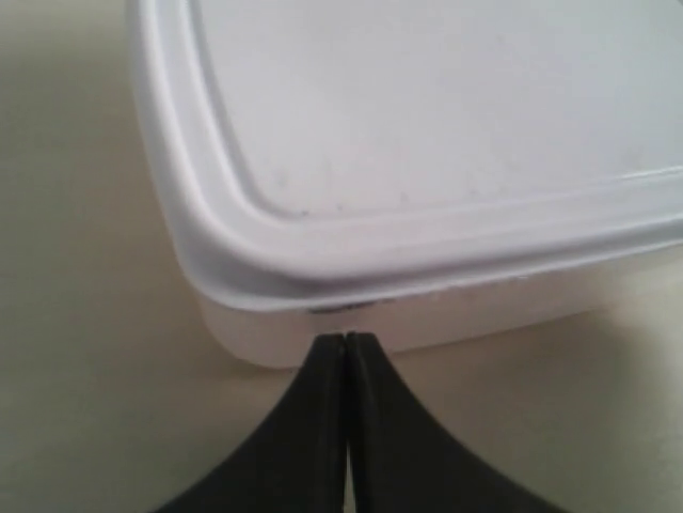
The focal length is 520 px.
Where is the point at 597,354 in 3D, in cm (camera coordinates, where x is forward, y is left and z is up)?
(16.6, -8.1, -3.8)

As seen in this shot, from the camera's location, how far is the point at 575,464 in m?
0.145

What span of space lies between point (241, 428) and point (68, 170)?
0.317 ft

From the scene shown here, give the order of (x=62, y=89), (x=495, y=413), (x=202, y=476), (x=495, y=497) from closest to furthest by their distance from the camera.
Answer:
1. (x=495, y=497)
2. (x=202, y=476)
3. (x=495, y=413)
4. (x=62, y=89)

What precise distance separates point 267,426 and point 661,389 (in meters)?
0.140

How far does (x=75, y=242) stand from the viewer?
153 millimetres

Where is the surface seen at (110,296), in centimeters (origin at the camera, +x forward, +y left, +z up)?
(14.6, 6.3, -1.8)

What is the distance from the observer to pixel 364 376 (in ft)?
0.308

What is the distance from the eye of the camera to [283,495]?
60mm

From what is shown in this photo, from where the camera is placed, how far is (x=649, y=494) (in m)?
0.145

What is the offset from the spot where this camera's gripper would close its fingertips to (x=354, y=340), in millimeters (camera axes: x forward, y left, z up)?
(-9, -2, 9)

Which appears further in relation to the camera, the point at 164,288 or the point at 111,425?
the point at 164,288

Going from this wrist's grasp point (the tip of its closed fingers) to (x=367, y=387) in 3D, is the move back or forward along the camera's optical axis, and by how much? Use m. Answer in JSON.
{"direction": "back", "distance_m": 0.030}

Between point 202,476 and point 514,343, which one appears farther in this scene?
point 514,343

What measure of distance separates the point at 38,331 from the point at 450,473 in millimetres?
116

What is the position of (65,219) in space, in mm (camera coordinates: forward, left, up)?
(156, 81, 4)

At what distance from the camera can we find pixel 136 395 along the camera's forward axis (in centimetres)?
13.3

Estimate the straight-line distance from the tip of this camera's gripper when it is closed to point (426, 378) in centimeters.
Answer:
4.0

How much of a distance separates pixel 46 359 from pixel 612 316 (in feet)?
0.555

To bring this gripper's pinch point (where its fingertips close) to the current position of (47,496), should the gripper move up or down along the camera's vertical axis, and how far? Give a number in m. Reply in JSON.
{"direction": "down", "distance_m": 0.027}

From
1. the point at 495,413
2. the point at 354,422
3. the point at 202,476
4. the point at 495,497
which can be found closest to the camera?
the point at 495,497

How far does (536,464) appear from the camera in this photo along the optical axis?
0.143 m

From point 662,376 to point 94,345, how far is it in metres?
0.168

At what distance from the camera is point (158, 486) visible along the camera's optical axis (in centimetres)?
12.3

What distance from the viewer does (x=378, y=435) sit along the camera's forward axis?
0.249 ft

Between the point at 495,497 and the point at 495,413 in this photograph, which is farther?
the point at 495,413
